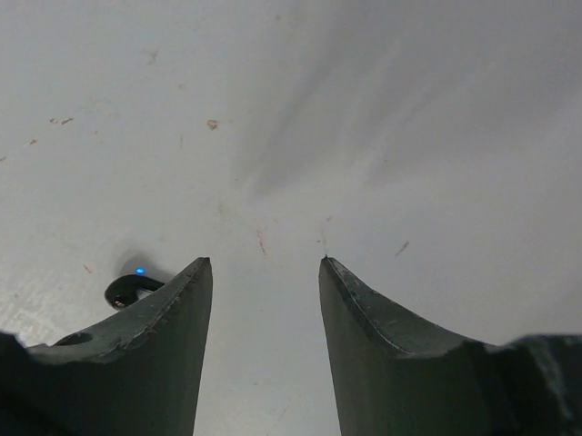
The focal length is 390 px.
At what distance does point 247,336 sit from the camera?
0.649 feet

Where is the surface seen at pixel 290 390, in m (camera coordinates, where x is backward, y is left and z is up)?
(-0.215, 0.001, -0.095)

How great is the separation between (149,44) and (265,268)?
0.348ft

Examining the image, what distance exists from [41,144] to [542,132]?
0.699 ft

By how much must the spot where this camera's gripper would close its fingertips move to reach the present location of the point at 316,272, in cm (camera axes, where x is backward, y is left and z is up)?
(-4.0, -2.2, -0.9)

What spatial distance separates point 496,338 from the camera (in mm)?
222

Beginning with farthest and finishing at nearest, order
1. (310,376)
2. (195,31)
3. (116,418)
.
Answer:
1. (310,376)
2. (195,31)
3. (116,418)

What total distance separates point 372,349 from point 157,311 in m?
0.05

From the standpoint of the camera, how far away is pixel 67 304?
0.18m

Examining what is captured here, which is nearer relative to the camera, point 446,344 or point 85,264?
point 446,344

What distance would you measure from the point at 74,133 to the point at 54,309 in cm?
8.5

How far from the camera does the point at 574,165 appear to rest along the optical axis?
18.8 cm

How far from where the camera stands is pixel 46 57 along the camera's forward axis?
5.43 inches

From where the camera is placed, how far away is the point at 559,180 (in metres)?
0.19

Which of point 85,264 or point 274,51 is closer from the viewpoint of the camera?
point 274,51

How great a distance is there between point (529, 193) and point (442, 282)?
59 millimetres

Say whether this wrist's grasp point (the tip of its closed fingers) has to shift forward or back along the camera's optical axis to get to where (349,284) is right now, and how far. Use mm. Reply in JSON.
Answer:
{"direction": "back", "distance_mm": 37}

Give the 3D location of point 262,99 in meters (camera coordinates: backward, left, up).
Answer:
(-0.155, 0.012, 0.047)

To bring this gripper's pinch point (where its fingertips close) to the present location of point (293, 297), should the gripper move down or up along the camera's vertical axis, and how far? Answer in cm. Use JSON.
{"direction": "down", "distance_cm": 2.1}

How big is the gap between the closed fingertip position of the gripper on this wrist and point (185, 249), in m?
0.05

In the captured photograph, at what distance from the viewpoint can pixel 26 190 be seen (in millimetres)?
154

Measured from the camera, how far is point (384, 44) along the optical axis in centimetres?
15.5

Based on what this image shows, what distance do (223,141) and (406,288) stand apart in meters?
0.12

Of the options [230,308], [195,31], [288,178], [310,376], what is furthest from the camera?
[310,376]

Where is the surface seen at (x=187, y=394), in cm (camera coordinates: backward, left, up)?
(-10.1, 2.7, -4.6)

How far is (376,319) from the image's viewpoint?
8.7cm

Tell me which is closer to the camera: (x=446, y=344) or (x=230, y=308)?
(x=446, y=344)
